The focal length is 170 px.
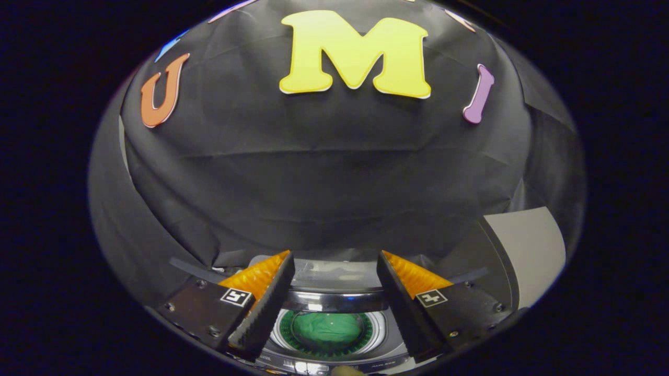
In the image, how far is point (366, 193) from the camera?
1.784ft

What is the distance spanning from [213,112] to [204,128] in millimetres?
64

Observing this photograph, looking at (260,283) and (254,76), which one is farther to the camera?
(254,76)

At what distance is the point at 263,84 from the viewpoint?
28.8cm

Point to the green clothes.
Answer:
(326, 330)

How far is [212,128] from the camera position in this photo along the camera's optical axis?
0.333m

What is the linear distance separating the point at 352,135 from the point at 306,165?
6.06 inches

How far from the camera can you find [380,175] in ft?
1.636

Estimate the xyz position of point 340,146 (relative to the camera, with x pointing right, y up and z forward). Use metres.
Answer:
(0.003, 0.128, 0.423)

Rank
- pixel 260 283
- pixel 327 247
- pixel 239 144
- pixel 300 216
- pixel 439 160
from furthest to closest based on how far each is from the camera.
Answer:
1. pixel 327 247
2. pixel 300 216
3. pixel 439 160
4. pixel 239 144
5. pixel 260 283

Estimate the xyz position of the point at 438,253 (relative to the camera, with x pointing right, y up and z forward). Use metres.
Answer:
(0.603, -0.447, 0.824)

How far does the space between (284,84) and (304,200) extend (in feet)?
1.320

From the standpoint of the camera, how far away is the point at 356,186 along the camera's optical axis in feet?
1.708

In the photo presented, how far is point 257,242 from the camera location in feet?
2.276

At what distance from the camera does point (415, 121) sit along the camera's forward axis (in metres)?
0.386

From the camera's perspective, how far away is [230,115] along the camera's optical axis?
324 millimetres

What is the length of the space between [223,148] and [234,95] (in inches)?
6.93

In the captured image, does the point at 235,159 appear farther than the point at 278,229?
No

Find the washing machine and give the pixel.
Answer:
[335,361]
